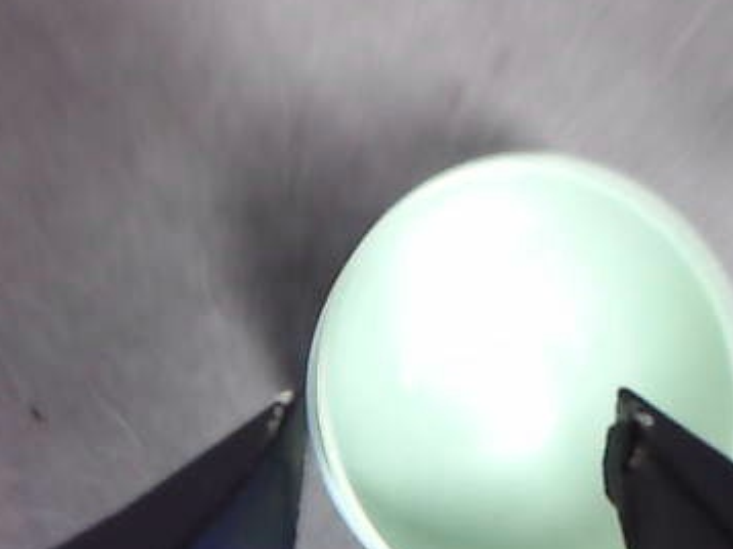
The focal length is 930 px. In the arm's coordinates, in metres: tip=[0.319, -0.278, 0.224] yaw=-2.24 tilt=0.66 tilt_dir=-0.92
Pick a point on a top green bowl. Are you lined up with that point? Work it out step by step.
Top green bowl: at (531, 388)
Where the gripper would land, going straight down: (359, 469)
Gap right in the picture ≈ 0.066 m
Gap up in the picture ≈ 0.031 m
Picture right, in the arm's axes = (cos(yaw), sin(yaw)) = (cos(-2.24), sin(-2.24)) = (-0.620, -0.784)
Picture up, in the arm's axes = (-sin(yaw), cos(yaw)) = (0.784, -0.620)
Move = gap right × picture right + gap up × picture up = 0.066 × (-0.620, -0.784) + 0.031 × (0.784, -0.620) = (-0.017, -0.071) m
New position = tip + move = (0.319, -0.278) + (-0.017, -0.071) = (0.302, -0.349) m
Length of the move = √((-0.017)² + (-0.071)²) = 0.073 m
Lined up (within 0.02 m)? 0.073 ≥ 0.02, so no
